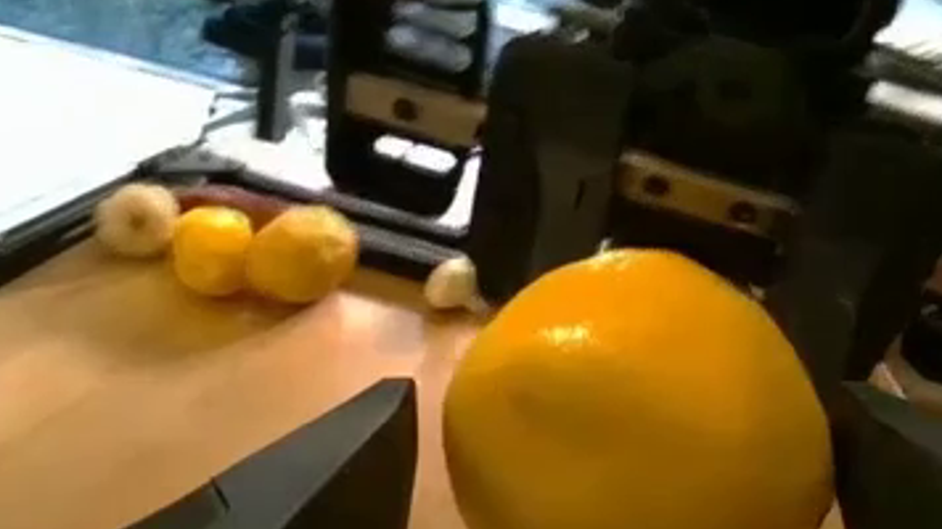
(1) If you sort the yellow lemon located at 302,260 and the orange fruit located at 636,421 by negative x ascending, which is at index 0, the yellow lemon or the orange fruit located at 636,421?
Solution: the orange fruit
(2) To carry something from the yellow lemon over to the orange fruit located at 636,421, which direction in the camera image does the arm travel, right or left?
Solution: right
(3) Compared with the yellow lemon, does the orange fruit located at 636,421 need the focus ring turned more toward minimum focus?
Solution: yes
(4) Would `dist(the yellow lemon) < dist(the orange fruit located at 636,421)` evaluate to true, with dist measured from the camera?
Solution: no
